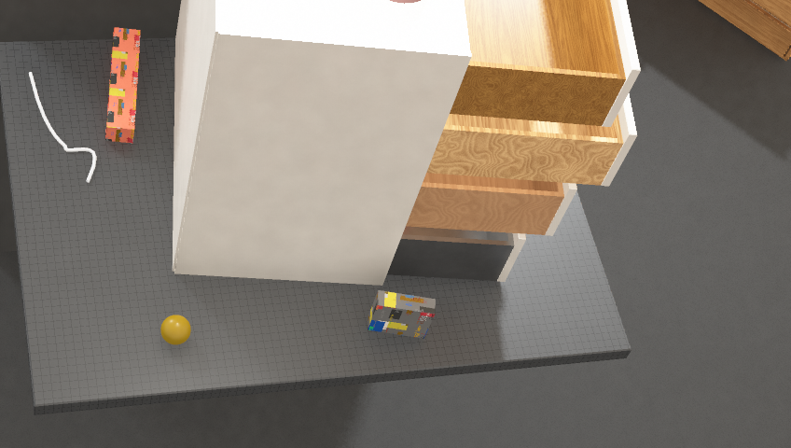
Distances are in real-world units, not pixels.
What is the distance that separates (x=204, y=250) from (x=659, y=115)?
1766 mm

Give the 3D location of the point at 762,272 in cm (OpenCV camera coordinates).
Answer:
(83.8, 11.0, 350.5)

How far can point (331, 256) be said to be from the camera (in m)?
2.272

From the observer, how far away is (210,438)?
2.972 m

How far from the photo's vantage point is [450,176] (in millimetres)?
2313

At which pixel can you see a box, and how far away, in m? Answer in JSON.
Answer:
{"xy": [401, 314], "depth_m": 2.257}

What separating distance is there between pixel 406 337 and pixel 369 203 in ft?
0.819

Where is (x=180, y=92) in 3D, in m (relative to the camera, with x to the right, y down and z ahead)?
(-0.329, -0.201, 2.350)

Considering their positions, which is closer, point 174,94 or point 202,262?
point 202,262

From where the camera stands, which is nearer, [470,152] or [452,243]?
[470,152]

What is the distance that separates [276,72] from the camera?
6.290 feet

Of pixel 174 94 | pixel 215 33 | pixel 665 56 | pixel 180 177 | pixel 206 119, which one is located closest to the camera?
pixel 215 33

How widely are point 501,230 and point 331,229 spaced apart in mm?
256

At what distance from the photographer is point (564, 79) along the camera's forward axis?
1993 mm

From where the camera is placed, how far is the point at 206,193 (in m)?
2.120

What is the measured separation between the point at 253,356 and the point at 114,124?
0.435 meters

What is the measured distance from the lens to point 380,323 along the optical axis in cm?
228.1

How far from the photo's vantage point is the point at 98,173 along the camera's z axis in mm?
2355
